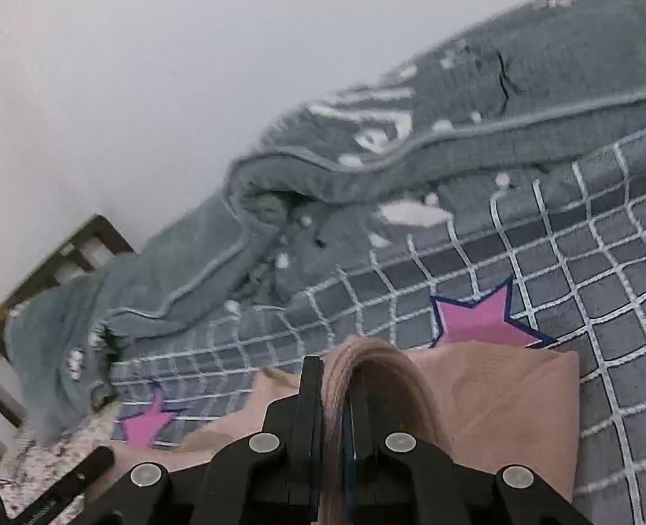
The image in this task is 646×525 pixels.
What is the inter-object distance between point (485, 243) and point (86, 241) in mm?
1177

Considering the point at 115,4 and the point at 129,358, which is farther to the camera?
the point at 115,4

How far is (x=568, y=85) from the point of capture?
0.278 meters

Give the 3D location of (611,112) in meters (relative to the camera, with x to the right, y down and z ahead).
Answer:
(0.250, -0.133, 0.242)

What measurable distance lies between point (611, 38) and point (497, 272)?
285 millimetres

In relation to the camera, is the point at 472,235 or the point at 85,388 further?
the point at 85,388

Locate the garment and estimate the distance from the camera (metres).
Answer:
(516,419), 0.195 metres

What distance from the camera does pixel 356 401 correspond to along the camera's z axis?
0.313ft

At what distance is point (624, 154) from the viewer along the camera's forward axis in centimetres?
22.6

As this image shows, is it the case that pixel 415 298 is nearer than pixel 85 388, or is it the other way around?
pixel 415 298

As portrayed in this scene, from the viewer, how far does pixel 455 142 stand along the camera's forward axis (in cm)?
34.4

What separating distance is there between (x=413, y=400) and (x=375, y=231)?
0.919 ft

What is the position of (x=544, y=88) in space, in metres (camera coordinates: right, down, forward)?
(0.214, -0.172, 0.297)

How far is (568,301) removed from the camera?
25.0cm

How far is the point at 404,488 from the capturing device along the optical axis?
0.067m

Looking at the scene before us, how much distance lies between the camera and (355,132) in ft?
1.587

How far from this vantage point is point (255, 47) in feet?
2.262

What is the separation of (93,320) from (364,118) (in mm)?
674
